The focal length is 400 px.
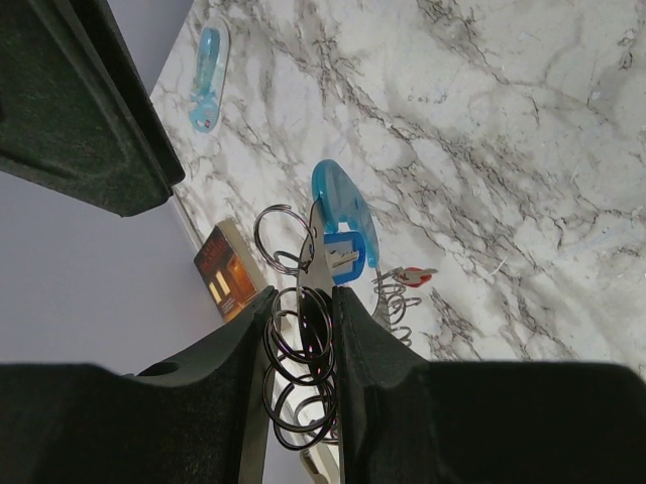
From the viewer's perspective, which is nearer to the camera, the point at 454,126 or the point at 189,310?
the point at 454,126

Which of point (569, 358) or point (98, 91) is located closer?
point (98, 91)

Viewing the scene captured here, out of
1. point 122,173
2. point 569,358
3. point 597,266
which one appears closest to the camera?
point 122,173

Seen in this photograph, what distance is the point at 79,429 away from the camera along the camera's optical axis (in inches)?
1.31

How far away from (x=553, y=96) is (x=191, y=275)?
58.7 cm

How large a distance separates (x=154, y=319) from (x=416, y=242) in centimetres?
42.0

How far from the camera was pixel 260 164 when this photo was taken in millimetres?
576

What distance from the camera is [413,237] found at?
447 mm

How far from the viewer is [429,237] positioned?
1.428 ft

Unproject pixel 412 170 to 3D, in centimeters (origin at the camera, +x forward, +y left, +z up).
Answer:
(43.5, -9.4, 8.4)

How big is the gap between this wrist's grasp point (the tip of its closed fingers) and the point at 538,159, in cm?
30.6

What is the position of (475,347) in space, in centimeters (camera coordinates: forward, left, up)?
(42.4, -16.0, -10.8)

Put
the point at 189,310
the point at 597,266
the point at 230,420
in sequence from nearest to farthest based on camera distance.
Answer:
the point at 230,420 → the point at 597,266 → the point at 189,310

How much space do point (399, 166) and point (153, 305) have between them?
43.6 centimetres

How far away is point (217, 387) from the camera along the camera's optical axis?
6.5cm

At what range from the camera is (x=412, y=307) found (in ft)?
1.520

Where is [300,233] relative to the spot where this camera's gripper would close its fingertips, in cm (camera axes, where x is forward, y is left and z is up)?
(40.3, 3.0, 3.8)

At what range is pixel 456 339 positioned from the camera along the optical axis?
436 millimetres

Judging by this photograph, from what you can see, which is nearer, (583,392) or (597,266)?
(583,392)

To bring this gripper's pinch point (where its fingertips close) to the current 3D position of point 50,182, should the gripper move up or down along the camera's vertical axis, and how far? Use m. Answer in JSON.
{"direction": "up", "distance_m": 0.033}

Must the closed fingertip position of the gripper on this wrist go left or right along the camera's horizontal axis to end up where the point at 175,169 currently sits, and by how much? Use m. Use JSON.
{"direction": "left", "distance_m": 0.040}

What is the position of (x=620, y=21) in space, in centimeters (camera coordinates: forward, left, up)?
(30.7, -23.0, 17.7)

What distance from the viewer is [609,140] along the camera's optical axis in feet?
1.062

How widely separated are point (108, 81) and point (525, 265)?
38.3 cm

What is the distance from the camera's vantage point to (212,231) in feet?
2.086

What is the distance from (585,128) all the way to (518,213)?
8.9 cm

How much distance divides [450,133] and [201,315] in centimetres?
48.6
